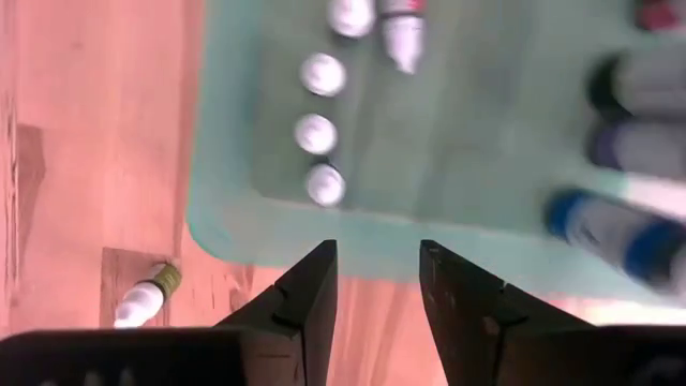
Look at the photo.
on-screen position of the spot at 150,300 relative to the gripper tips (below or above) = below
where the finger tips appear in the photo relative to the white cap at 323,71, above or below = below
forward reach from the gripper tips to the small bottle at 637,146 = 8 cm
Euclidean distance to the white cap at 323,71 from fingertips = 8 cm
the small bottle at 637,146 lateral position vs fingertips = right by 14 cm
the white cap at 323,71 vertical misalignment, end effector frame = up by 5 cm
